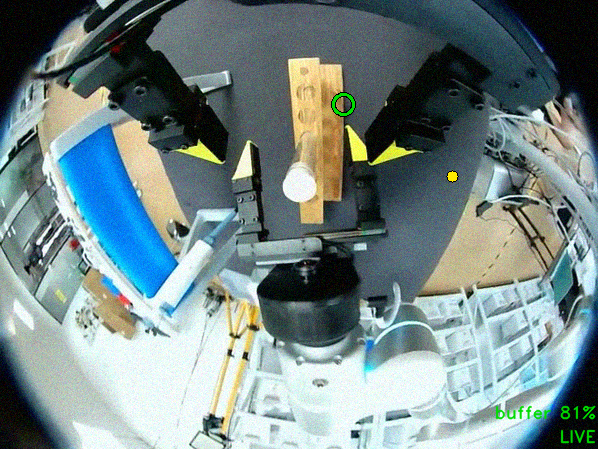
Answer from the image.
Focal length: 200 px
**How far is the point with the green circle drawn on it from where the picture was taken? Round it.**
Approximately 26 centimetres

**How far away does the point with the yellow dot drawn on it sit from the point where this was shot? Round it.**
Approximately 29 centimetres

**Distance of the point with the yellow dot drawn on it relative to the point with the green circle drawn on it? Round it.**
Approximately 26 centimetres

